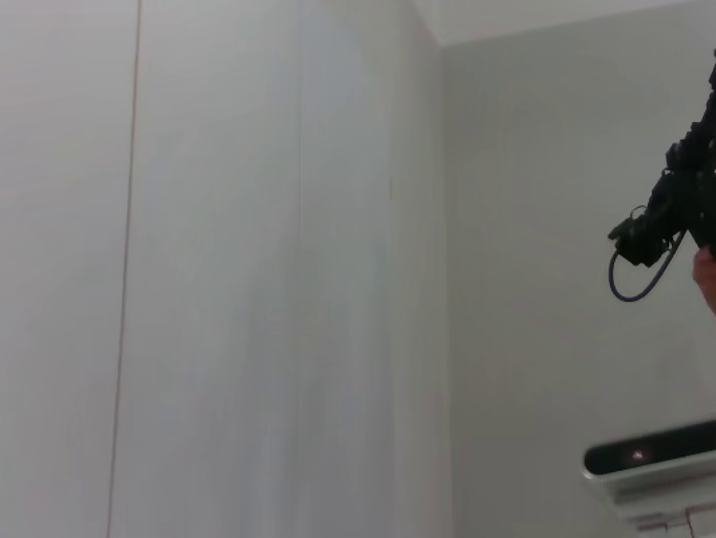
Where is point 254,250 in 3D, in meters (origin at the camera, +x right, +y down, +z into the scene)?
(-0.122, -0.022, 0.958)

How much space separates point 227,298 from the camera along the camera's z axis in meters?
0.886

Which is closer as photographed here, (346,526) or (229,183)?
(229,183)

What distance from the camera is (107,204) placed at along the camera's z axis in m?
0.712

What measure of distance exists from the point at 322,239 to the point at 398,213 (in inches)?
15.35

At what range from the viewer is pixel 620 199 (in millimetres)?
1777

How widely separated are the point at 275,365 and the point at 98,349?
1.067ft

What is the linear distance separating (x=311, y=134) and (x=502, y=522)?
0.926 metres

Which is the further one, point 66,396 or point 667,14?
point 667,14

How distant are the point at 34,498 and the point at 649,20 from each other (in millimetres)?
1715

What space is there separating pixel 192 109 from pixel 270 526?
1.543ft

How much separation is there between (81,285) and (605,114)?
1.449 metres

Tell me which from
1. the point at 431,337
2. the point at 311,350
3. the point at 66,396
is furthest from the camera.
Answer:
the point at 431,337

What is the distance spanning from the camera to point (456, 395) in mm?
1755

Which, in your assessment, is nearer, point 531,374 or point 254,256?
point 254,256

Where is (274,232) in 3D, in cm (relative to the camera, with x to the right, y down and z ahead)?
(-10.4, -4.5, 101.3)

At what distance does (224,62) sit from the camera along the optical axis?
37.21 inches

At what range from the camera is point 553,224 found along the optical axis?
1.803 meters

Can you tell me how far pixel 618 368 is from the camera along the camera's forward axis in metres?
1.676

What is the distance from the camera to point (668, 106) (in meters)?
1.804

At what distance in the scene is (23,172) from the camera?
0.624 m

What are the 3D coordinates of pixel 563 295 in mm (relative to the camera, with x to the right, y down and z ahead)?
(436, 57, 1750)

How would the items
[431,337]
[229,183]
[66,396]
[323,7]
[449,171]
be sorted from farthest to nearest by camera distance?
1. [449,171]
2. [431,337]
3. [323,7]
4. [229,183]
5. [66,396]
